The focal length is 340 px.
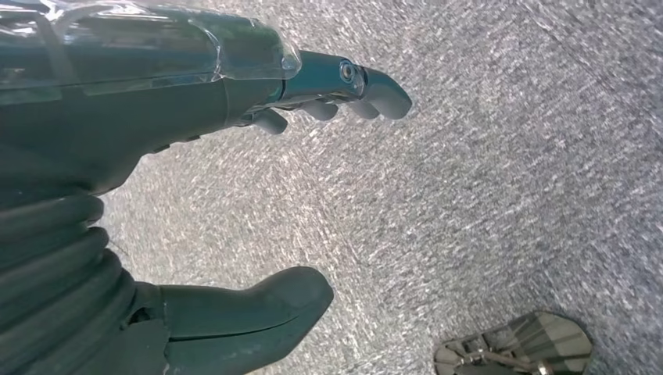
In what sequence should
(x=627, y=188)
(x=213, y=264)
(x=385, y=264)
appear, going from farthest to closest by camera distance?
(x=213, y=264), (x=385, y=264), (x=627, y=188)

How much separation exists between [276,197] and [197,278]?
0.889ft

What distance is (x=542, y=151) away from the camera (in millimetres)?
366

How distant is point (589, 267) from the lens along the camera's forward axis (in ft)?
1.09

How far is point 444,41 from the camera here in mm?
440

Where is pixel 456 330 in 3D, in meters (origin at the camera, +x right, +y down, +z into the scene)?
(0.148, 0.173, 0.398)

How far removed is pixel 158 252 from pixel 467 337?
691mm

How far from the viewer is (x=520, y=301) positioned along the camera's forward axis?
0.36 m

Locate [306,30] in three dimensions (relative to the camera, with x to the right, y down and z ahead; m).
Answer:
(-0.043, -0.269, 0.583)

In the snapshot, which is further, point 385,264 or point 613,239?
point 385,264

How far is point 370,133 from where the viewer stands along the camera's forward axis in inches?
19.38

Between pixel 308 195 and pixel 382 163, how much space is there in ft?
0.45

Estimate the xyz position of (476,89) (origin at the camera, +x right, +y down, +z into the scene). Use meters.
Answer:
(0.177, -0.117, 0.412)

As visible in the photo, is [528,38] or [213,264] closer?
[528,38]

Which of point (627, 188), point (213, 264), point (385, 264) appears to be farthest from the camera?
point (213, 264)

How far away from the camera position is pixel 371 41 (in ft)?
1.65

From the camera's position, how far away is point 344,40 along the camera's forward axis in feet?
1.75

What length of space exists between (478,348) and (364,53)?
16.60 inches

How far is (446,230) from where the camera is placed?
1.365 feet

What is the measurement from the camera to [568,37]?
1.184 ft

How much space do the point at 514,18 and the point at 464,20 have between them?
2.34 inches

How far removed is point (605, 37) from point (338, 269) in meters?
0.42

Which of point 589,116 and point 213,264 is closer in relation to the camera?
point 589,116
